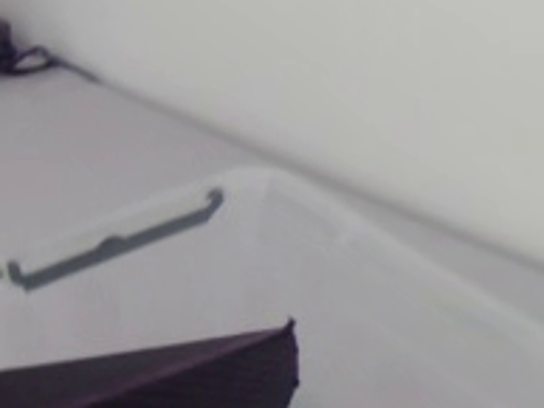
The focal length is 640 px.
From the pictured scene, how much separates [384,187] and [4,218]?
38.8 cm

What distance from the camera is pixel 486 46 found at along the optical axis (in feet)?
1.706

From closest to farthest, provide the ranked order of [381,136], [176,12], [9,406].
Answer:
[9,406] → [381,136] → [176,12]

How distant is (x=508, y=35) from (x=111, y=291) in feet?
1.265

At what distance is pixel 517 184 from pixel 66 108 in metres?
0.568

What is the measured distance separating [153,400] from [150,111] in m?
0.768

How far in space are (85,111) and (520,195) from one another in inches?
21.35

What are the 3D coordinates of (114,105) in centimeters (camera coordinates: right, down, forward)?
(-21.2, -12.3, 82.1)

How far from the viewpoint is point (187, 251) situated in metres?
0.332

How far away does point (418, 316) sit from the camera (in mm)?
282

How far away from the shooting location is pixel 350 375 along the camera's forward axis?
0.362 m

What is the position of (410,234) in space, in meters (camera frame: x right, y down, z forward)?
(0.132, 0.030, 0.607)

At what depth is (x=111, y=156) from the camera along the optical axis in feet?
2.324

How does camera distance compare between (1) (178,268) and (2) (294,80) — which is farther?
(2) (294,80)

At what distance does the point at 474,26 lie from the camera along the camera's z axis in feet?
1.705

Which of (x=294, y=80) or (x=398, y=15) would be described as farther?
(x=294, y=80)

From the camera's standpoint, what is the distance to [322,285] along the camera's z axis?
12.81 inches

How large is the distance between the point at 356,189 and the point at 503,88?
0.664 feet

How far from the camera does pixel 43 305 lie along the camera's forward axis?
11.44 inches

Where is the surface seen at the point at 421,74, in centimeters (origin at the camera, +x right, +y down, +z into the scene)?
(13.5, -12.0, 57.2)

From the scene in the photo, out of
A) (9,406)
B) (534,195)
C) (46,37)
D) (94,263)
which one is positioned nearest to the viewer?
(9,406)

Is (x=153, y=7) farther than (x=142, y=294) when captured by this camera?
Yes

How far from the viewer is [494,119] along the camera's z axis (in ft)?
1.783
